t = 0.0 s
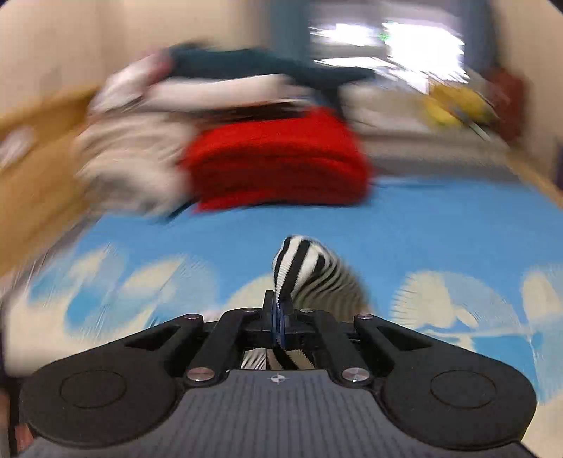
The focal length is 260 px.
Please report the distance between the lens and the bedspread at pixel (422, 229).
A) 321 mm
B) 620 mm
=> B)
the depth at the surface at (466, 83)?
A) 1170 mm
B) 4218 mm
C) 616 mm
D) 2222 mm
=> A)
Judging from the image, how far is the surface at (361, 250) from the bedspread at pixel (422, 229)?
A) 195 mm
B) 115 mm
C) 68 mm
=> A)
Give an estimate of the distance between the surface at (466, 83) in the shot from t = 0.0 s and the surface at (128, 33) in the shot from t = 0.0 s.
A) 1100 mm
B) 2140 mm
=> B)
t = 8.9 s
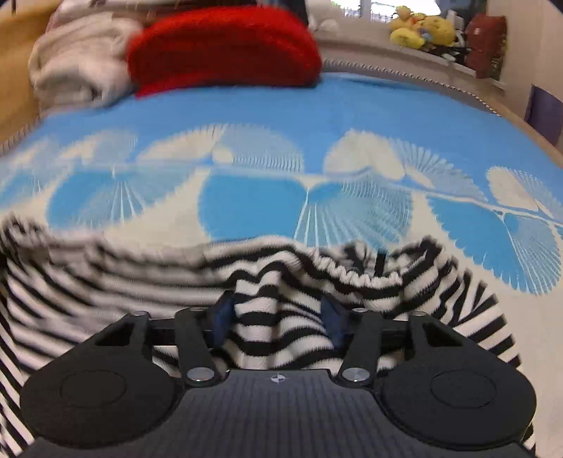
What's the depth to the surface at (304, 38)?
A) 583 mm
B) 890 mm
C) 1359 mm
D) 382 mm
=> A)
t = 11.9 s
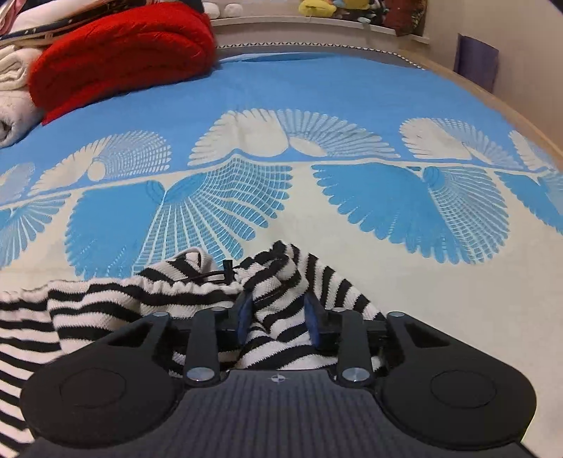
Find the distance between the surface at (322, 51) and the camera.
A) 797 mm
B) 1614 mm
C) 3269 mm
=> A)
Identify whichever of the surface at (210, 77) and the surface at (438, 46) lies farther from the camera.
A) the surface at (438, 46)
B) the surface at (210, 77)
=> A)
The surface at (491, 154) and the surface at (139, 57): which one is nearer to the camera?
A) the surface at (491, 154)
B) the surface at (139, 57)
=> A)
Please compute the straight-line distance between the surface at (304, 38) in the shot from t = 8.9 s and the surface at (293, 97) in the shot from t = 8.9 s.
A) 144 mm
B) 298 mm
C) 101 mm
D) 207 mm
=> D)
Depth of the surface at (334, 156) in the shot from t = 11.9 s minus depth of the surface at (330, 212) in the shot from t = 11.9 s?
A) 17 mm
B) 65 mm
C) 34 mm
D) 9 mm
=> B)
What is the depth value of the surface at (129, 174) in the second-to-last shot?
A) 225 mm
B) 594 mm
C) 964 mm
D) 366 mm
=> D)
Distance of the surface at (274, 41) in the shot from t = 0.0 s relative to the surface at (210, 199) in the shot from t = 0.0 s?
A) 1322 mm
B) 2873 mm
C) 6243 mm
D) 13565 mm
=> A)
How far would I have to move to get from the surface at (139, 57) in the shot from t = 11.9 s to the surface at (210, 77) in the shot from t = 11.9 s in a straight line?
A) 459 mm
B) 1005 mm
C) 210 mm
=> C)
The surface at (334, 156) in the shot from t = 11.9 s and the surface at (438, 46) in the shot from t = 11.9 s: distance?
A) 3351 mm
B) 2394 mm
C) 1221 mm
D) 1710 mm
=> C)
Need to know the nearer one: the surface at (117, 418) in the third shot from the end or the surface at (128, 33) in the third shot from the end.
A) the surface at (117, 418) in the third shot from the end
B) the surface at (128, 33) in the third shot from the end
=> A)
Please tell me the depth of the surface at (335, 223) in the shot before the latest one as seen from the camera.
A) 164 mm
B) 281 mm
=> B)
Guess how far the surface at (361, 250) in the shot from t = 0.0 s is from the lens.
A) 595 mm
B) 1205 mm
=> A)
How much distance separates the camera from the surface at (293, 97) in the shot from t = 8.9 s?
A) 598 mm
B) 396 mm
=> A)
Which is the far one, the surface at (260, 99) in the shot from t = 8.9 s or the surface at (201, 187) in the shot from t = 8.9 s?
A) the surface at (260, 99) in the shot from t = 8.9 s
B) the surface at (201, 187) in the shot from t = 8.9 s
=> A)
